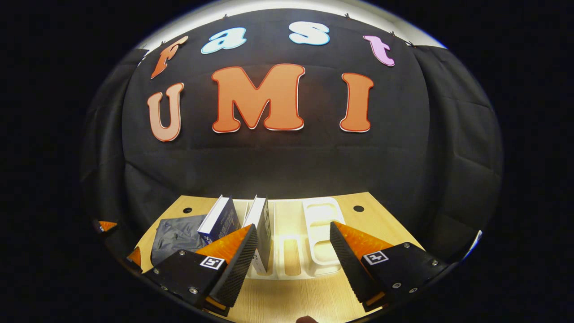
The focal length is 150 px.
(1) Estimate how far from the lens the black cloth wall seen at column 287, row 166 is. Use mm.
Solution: approx. 627 mm
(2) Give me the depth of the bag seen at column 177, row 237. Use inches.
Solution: approx. 13.3 in
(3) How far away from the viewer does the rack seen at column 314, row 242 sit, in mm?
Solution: approx. 283 mm
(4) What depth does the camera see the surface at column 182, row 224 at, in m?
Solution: approx. 0.412 m
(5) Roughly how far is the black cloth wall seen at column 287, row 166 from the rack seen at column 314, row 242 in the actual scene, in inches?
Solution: approx. 15.8 in
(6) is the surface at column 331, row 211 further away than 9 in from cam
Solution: yes
